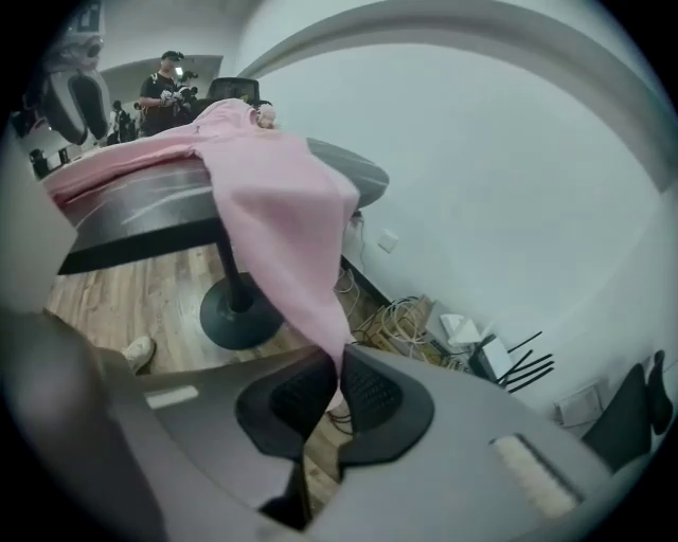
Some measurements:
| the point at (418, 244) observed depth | 26.5 inches |
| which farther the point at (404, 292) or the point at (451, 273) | the point at (404, 292) |
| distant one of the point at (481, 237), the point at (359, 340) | the point at (359, 340) |
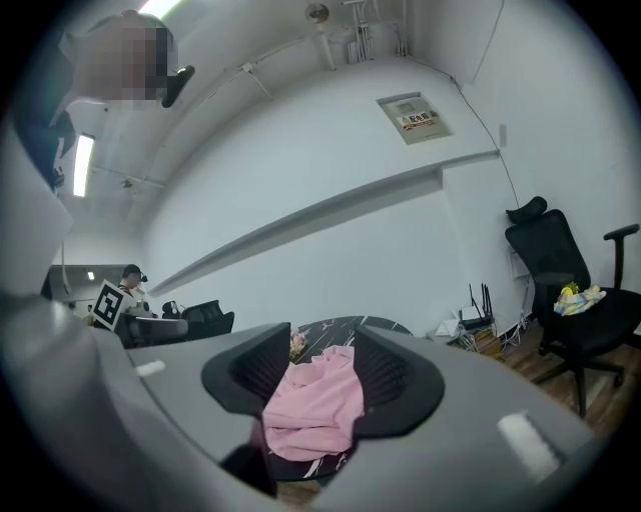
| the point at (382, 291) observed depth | 40.9 inches |
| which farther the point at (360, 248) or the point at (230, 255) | the point at (230, 255) |
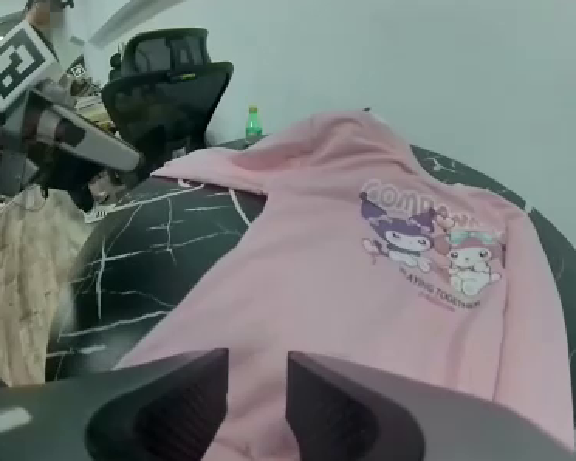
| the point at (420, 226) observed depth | 11.1 inches |
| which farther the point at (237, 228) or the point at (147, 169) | the point at (147, 169) |
